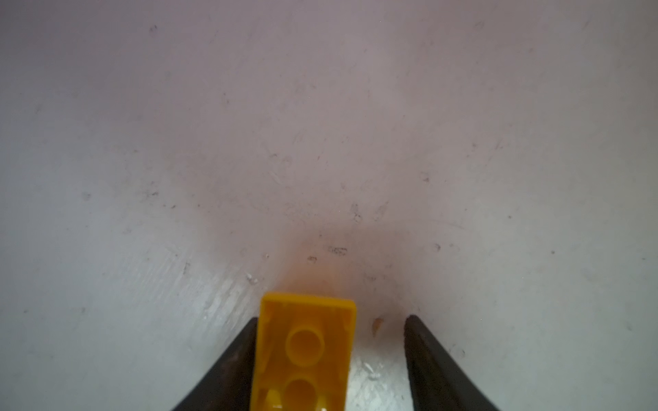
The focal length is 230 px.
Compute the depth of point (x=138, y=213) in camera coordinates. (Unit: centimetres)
9.3cm
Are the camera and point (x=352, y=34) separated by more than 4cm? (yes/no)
yes
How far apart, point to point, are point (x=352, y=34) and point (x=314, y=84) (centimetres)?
2.5cm
